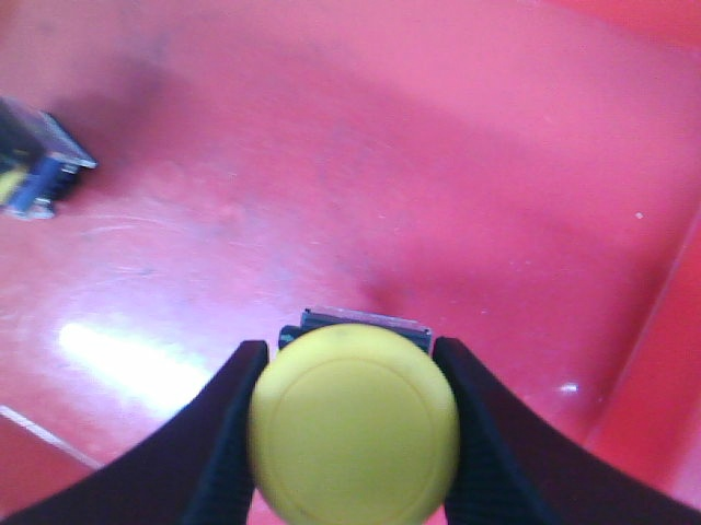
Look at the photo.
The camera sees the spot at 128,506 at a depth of 63 mm.
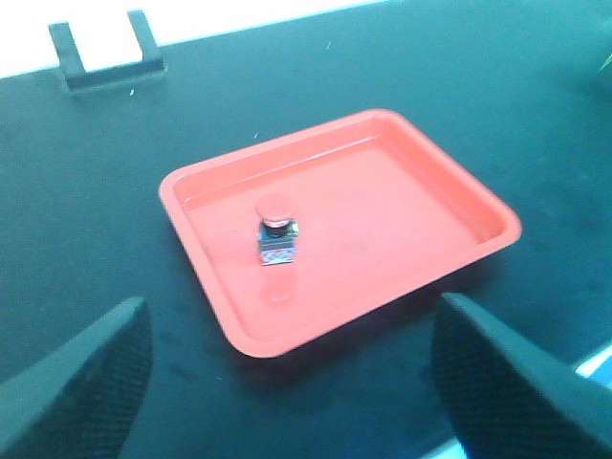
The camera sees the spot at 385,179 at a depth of 596 mm.
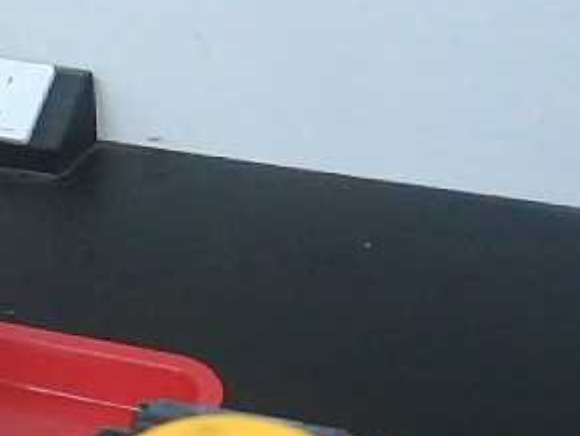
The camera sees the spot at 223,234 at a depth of 807 mm.
